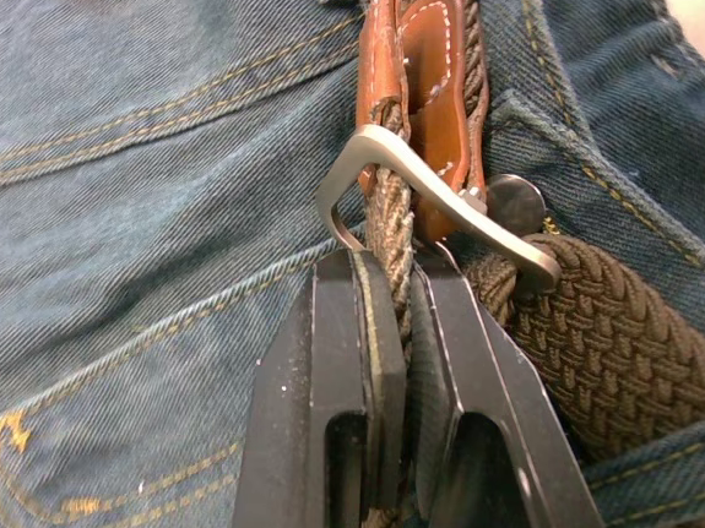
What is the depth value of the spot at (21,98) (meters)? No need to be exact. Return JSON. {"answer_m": 0.15}
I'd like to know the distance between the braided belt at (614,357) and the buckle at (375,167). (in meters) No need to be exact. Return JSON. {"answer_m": 0.05}
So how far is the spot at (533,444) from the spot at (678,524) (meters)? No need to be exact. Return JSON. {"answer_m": 0.03}
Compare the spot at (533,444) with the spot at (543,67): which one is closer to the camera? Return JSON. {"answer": "spot at (533,444)"}
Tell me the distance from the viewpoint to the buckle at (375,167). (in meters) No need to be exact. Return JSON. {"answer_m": 0.08}
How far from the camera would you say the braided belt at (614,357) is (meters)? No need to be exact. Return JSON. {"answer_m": 0.08}
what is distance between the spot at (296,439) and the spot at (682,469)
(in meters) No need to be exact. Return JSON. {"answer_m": 0.05}
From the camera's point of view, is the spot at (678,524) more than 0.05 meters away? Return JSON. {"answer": true}
